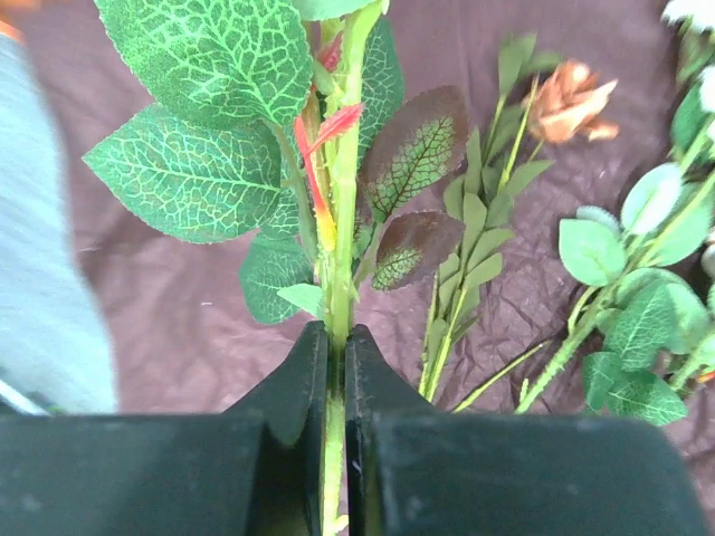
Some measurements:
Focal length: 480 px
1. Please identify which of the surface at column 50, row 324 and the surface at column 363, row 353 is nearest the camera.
The surface at column 363, row 353
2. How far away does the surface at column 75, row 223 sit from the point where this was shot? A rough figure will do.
~12 in
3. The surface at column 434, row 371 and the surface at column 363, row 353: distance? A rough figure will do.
~8 in
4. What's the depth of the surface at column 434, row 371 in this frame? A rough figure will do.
~12 in
